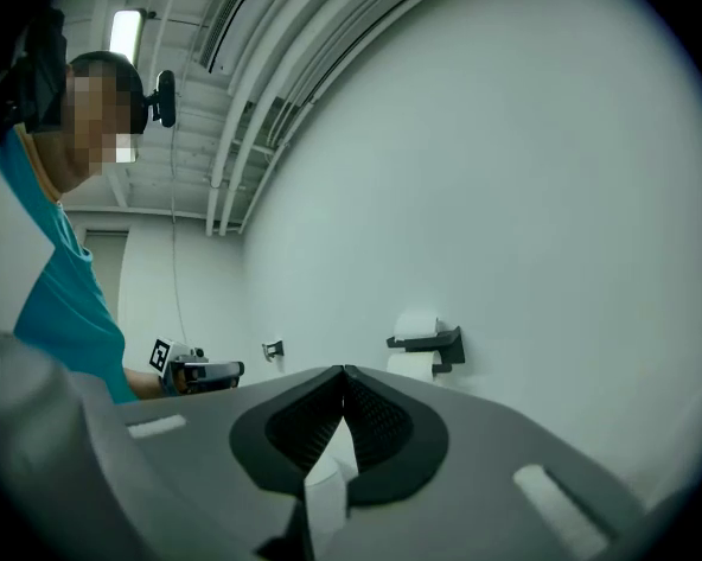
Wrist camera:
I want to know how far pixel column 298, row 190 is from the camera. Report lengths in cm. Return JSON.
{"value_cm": 106.5}

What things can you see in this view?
A person, wall-mounted paper rolls, a wall hook, ceiling pipes, a light, gripper jaws

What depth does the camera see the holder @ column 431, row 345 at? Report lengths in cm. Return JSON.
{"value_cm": 38.4}

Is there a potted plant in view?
No

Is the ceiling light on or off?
On

